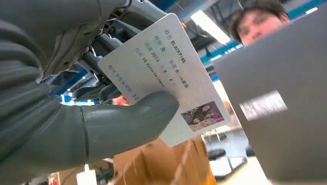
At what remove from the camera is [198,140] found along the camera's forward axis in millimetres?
213

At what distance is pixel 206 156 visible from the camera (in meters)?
0.216
